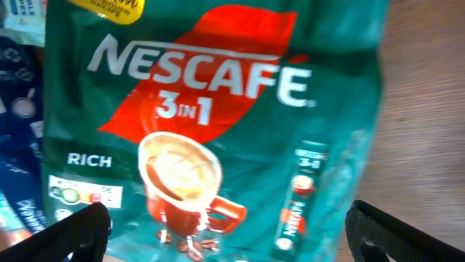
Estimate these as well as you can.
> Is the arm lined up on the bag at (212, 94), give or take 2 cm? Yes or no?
No.
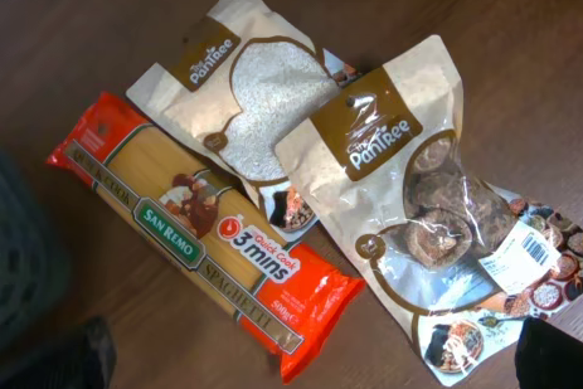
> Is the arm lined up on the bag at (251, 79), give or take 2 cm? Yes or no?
No.
